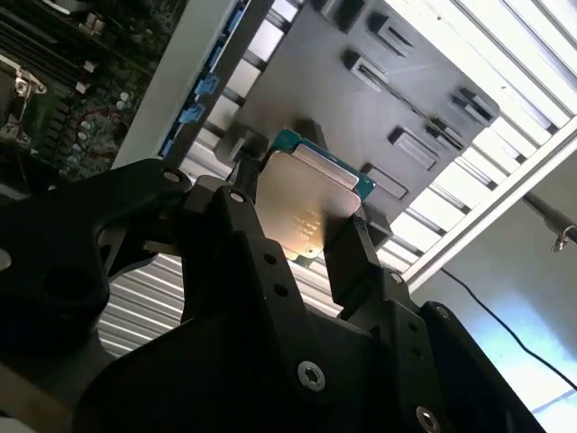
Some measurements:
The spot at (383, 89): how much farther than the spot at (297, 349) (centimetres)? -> 27.7 centimetres
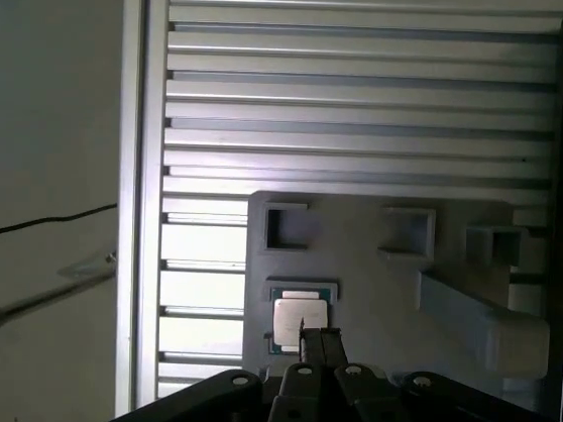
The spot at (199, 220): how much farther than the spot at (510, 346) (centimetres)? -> 15.2 centimetres
